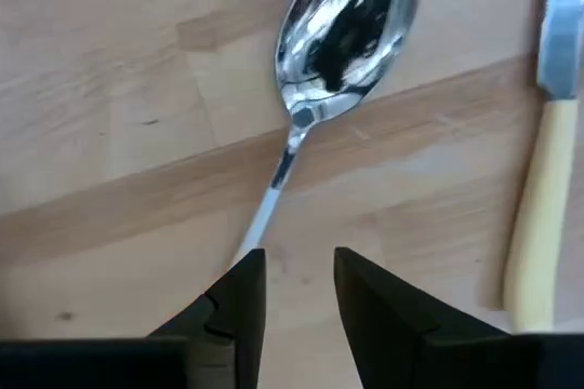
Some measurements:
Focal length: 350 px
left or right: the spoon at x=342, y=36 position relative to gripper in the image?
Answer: right
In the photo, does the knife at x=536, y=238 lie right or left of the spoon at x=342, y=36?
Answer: right
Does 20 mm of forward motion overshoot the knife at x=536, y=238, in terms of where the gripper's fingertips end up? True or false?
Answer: False
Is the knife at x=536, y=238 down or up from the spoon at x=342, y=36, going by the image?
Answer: down
